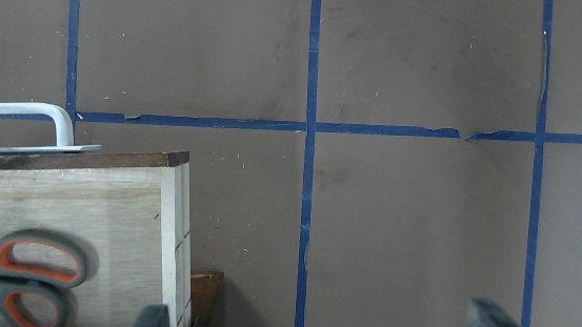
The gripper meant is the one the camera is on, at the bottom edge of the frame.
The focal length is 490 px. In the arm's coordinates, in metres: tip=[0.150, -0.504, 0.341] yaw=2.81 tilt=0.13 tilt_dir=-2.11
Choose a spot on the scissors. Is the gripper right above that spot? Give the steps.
Scissors: at (14, 283)
Where the gripper would land: (285, 200)
Error right in the image ≈ -0.196 m
Error up in the image ≈ -0.037 m
Image right, in the arm's axes = (cos(yaw), sin(yaw)) = (cos(2.81), sin(2.81)) = (-0.946, 0.326)
Image up, in the arm's axes = (-sin(yaw), cos(yaw)) = (-0.326, -0.946)
Move = error right × image right + error up × image up = -0.196 × (-0.946, 0.326) + (-0.037) × (-0.326, -0.946) = (0.197, -0.029) m
Goal = tip + move = (0.150, -0.504) + (0.197, -0.029) = (0.347, -0.533) m
Distance to move = √(0.197² + (-0.029)²) = 0.199 m
Lined up (within 0.02 m)? 0.199 ≥ 0.02, so no
